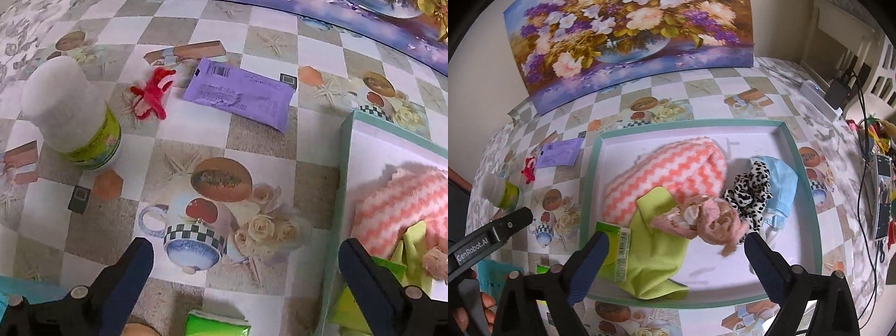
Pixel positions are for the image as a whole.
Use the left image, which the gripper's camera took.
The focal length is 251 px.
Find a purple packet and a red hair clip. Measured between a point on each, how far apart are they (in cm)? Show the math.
Purple packet: pixel (242, 92), depth ~ 23.5 cm
Red hair clip: pixel (152, 92), depth ~ 21.5 cm
Offset across the image ~ 8.4 cm
Depth offset = 23.5 - 21.5 = 2.0 cm
Total distance = sqrt(offset across the image**2 + depth offset**2) = sqrt(8.4**2 + 2.0**2) = 8.6 cm
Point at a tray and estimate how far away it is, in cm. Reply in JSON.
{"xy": [344, 178], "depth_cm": 20.5}
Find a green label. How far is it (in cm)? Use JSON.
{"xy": [95, 146], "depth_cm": 16.8}
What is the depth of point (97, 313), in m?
0.06
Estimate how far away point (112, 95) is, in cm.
23.4
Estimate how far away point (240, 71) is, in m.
0.24
